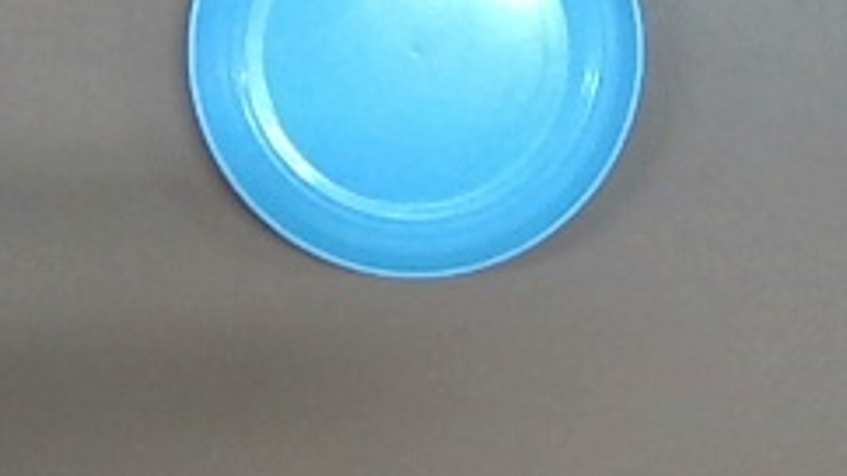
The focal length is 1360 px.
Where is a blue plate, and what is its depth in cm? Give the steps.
Location: (418, 50)
Endpoints: (190, 50), (642, 50)
Size in the image = 642 - 190 = 452 px
True size ≈ 19.6 cm
Distance = focal length × true size / size in the image = 1360 × 19.6 / 452 = 59.0 cm
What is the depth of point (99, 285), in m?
0.625
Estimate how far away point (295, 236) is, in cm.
59.8
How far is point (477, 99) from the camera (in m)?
0.606
